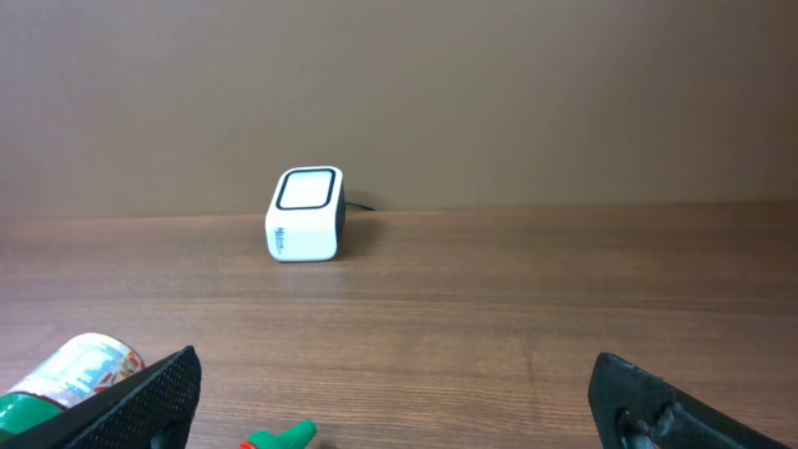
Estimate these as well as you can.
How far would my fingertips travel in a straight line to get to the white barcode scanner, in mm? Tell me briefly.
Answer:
Looks like 422 mm.
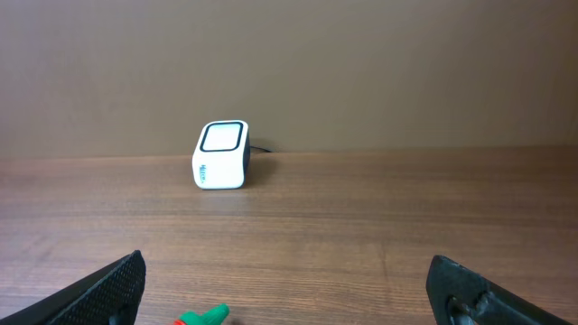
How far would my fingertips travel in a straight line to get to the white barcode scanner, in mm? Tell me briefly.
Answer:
Looks like 422 mm.
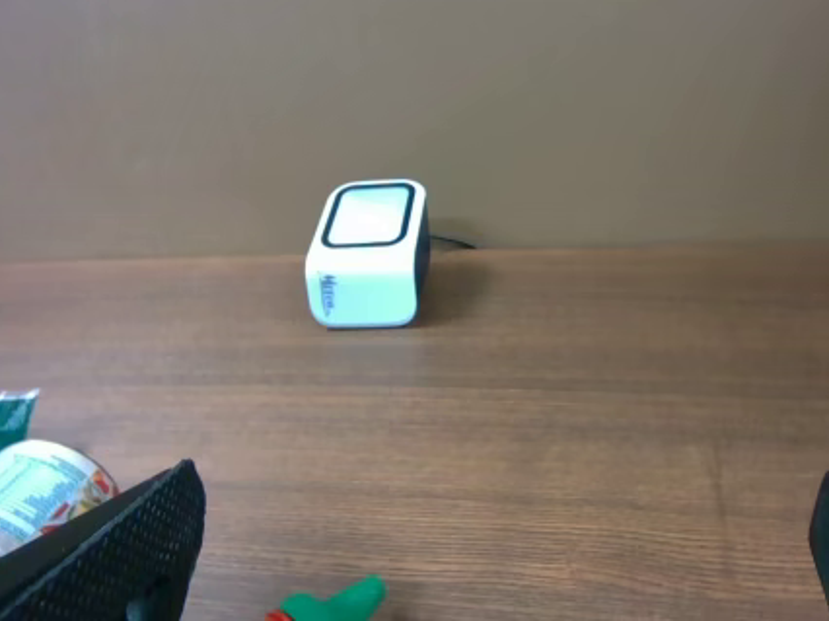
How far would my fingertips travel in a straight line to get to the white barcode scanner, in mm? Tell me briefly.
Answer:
Looks like 421 mm.
